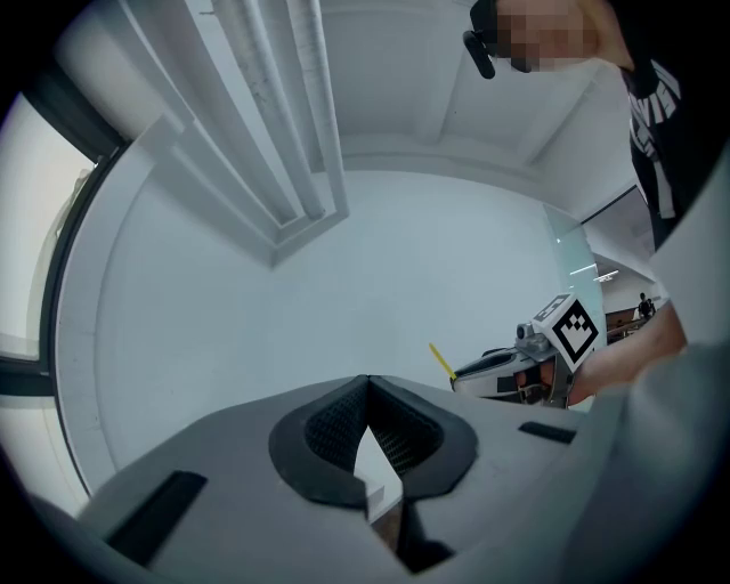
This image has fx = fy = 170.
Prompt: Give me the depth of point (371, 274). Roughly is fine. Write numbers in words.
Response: One hundred nine centimetres.

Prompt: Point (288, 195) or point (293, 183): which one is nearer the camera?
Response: Point (293, 183).

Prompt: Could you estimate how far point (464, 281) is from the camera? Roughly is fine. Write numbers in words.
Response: One hundred six centimetres.

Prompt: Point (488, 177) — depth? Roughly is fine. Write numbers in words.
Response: One hundred fifty-three centimetres.

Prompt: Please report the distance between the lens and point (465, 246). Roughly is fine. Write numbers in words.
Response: One hundred twelve centimetres.

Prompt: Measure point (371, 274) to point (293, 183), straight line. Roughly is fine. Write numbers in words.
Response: Seventy-four centimetres.

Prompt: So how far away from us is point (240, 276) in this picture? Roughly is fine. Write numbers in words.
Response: Eighty-two centimetres.

